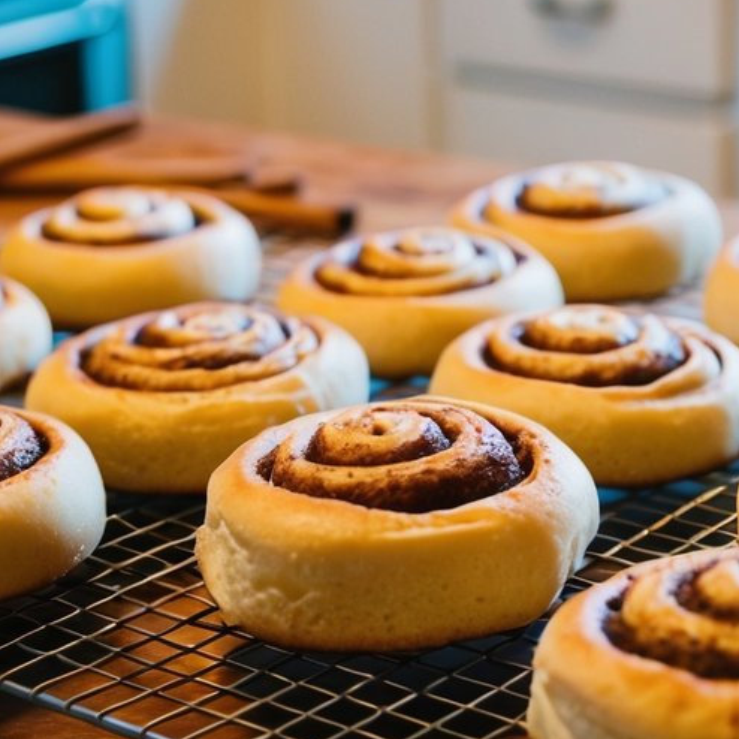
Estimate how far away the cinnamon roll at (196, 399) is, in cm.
111.1
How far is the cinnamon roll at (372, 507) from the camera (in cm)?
91.6
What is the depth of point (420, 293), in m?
1.271
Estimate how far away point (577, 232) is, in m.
1.392
